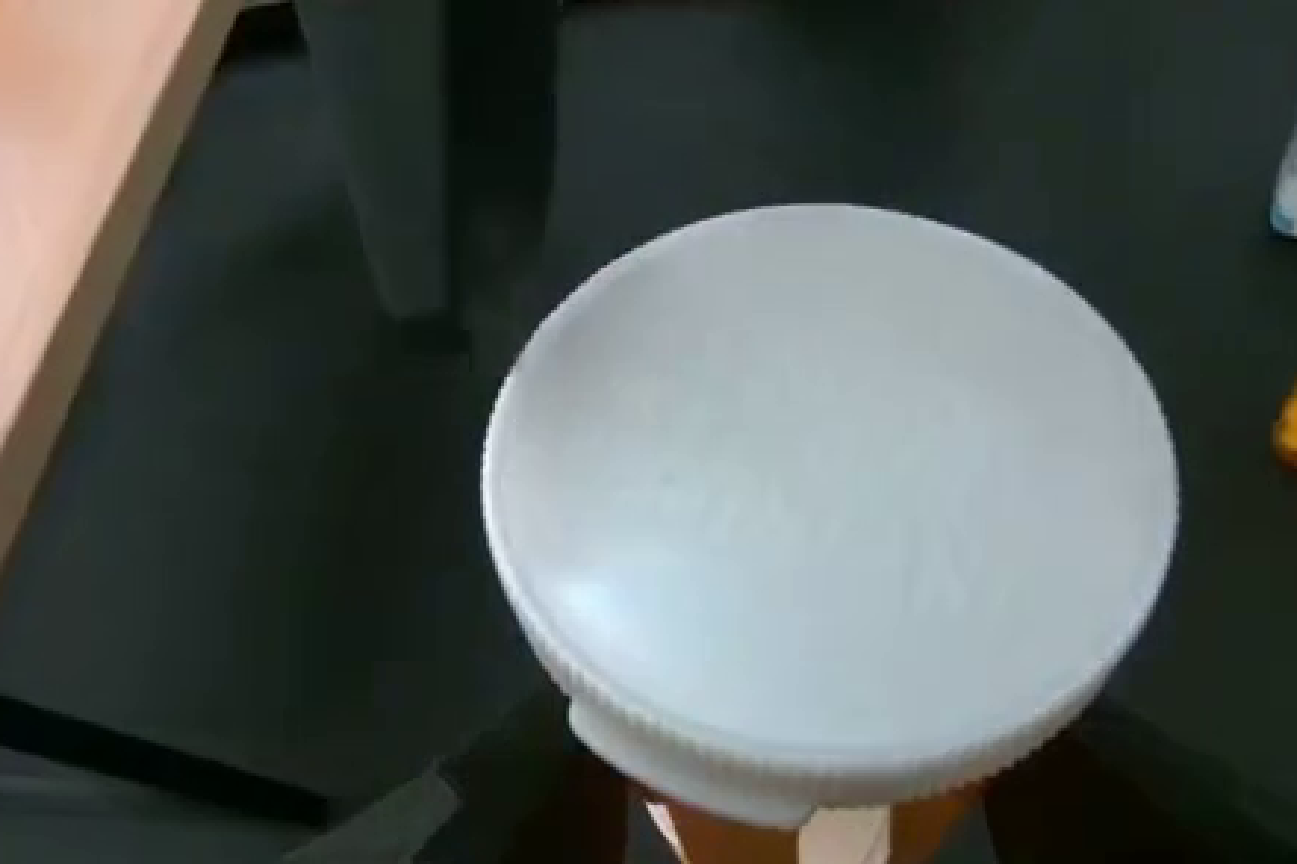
(1) Before the grasp: does the white cap at (832, 461) fit within a 3.2 centimetres grip aperture? Return a boolean.
Solution: false
(2) How far back from the lens is the white cap at (832, 461) in centimetres?
Solution: 6.4
